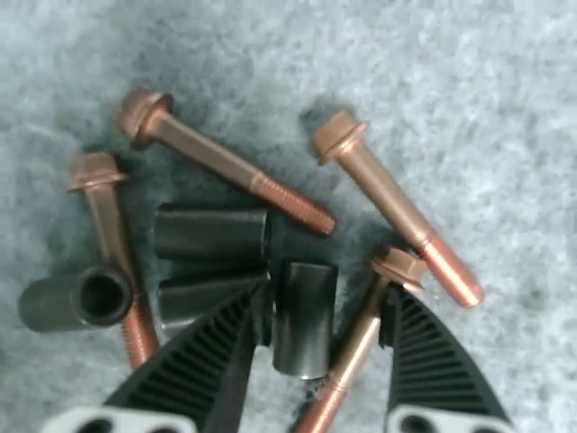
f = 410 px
From the copper flanged bolt at pixel (356, 353) to the grey felt counter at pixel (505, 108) it is 4 inches.
In camera coordinates, the short dark steel sleeve has a depth of 5 inches.
